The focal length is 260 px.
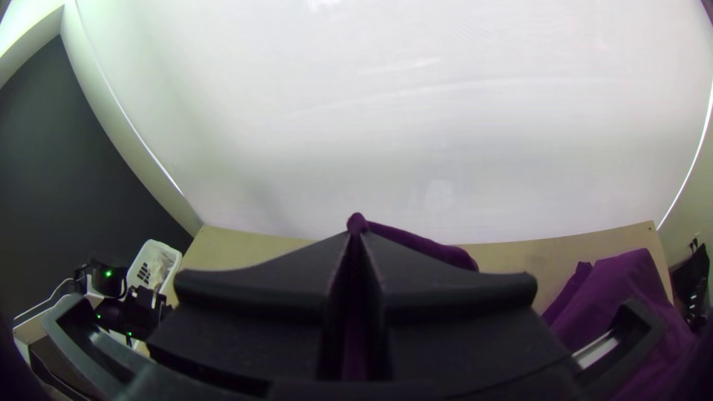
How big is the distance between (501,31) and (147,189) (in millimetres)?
1821

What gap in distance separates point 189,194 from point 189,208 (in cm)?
22.4

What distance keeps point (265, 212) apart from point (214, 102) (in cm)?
39.5

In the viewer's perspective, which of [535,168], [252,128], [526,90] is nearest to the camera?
[526,90]

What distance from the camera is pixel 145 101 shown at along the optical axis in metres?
0.604

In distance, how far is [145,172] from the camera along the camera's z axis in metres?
1.032

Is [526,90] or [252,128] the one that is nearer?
[526,90]

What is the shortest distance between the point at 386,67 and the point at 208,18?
1.204 feet

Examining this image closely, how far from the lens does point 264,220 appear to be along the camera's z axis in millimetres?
824

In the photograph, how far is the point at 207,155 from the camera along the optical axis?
0.678 m

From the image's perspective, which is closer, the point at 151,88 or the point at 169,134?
the point at 151,88

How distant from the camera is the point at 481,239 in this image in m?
0.562

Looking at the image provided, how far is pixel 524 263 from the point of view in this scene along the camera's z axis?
0.334 m

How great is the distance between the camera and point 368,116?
0.442 meters

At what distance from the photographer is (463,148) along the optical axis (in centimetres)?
42.3

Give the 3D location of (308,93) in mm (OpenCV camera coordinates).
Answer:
(-88, -140, 441)

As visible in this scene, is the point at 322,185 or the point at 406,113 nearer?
the point at 406,113

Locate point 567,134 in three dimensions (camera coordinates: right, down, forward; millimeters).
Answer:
(367, -62, 331)

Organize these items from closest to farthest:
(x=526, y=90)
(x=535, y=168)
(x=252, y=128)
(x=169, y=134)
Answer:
(x=526, y=90) < (x=535, y=168) < (x=252, y=128) < (x=169, y=134)

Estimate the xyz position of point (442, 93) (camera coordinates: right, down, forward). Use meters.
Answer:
(0.133, -0.121, 0.371)

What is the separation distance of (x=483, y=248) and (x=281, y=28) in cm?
50.8

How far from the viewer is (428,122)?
413 millimetres

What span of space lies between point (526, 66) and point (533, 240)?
0.289 metres
